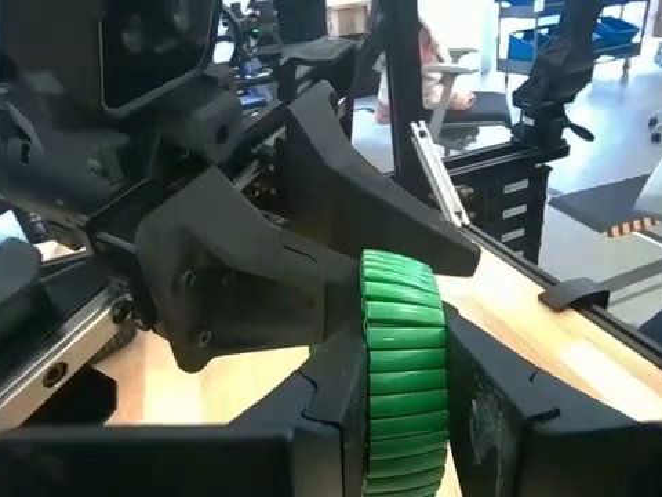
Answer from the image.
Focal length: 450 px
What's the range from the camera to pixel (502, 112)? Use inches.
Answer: 84.1 in
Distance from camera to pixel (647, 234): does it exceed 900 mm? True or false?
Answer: True
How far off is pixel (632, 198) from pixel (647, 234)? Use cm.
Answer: 40.6 cm
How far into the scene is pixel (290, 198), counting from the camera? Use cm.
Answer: 16.2 cm
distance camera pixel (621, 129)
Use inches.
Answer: 124.1 in
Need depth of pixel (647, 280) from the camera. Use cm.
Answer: 166.4 cm
